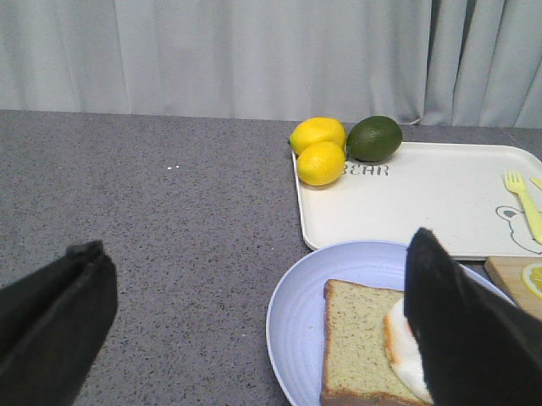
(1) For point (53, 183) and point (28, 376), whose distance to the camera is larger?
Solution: The more distant is point (53, 183).
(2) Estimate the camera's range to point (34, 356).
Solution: It's about 7 cm away.
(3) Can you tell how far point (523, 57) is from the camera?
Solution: Roughly 70 cm from the viewpoint.
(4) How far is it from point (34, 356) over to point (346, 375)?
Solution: Estimated: 28 cm.
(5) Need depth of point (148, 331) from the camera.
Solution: Maybe 36 cm.
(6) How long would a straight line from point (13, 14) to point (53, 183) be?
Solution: Approximately 30 cm.
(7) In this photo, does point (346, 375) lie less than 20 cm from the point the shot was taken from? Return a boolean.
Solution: False
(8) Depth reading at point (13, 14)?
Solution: Somewhere near 64 cm.
